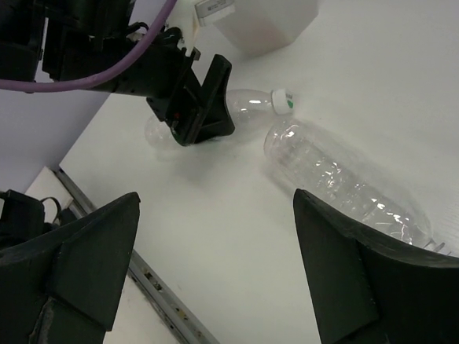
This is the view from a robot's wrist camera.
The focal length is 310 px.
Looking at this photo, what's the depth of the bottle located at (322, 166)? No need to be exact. 35 centimeters.
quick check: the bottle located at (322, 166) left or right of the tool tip Right.
